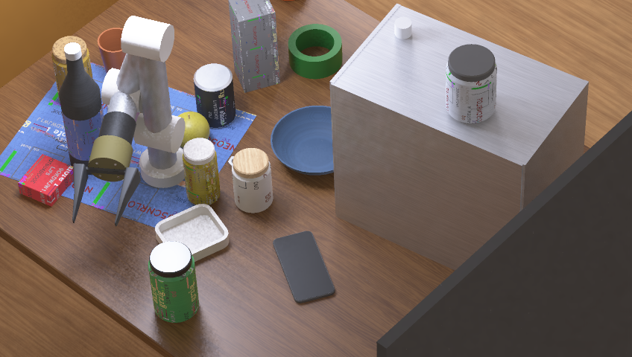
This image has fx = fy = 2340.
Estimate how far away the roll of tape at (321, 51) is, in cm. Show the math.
True span ≈ 10.3 cm
Edge pixels: (288, 51), (341, 51)
Span in the image = 341 − 288 = 53 px
Depth = focal length × true span / span in the image = 2340 × 10.3 / 53 = 454.8 cm
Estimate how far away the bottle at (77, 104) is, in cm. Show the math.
True span ≈ 7.2 cm
Edge pixels: (61, 107), (100, 101)
Span in the image = √((100 − 61)² + (107 − 101)²) = 39 px
Depth = focal length × true span / span in the image = 2340 × 7.2 / 39 = 432.0 cm
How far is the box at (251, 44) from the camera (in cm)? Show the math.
True span ≈ 8.6 cm
Edge pixels: (233, 46), (277, 42)
Span in the image = √((277 − 233)² + (46 − 42)²) = 44 px
Depth = focal length × true span / span in the image = 2340 × 8.6 / 44 = 457.4 cm
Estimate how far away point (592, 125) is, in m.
5.330
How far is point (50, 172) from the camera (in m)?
4.389
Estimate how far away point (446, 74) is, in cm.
395.8
